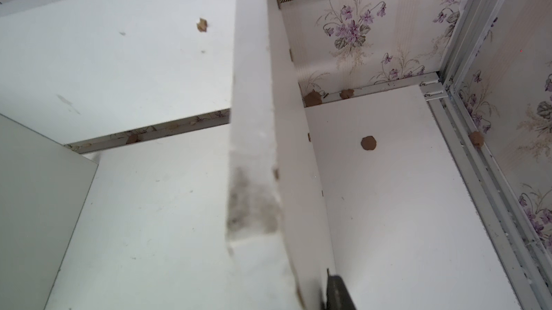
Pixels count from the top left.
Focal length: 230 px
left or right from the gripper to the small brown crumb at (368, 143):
right
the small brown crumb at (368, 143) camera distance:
456 mm
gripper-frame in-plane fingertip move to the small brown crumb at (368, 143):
right: 123 mm / down: 95 mm
